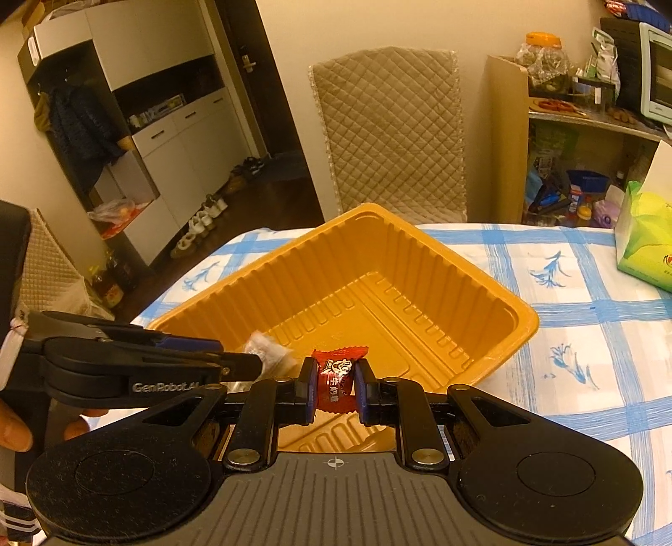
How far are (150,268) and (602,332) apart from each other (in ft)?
7.258

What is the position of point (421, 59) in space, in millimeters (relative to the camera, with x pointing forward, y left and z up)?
(667, -237, 634)

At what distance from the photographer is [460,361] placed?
241 millimetres

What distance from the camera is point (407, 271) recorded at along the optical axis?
290 mm

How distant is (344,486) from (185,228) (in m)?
2.405

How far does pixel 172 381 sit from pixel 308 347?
0.579 ft

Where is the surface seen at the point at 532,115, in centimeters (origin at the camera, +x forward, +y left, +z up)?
(52.0, -44.1, 39.2)

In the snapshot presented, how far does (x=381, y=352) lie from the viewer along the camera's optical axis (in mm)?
268

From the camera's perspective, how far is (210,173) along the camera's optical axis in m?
2.299

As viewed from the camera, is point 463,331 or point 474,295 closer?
point 474,295

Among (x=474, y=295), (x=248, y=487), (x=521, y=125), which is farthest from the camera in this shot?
(x=521, y=125)

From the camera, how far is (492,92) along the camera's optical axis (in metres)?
0.771

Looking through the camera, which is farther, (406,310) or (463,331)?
(406,310)

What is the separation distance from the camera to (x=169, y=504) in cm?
3.9

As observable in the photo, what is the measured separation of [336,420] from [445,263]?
151mm

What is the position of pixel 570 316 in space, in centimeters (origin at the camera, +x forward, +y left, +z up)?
(23.8, -22.4, -2.5)

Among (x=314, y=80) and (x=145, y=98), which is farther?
(x=145, y=98)

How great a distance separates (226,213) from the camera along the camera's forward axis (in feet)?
7.514

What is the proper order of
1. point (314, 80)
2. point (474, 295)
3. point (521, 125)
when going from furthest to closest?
point (314, 80), point (521, 125), point (474, 295)

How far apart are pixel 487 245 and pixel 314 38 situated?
0.983m

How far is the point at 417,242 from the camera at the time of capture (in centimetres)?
26.3

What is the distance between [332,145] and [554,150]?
0.778 metres

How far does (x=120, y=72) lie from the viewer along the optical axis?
1.299 metres
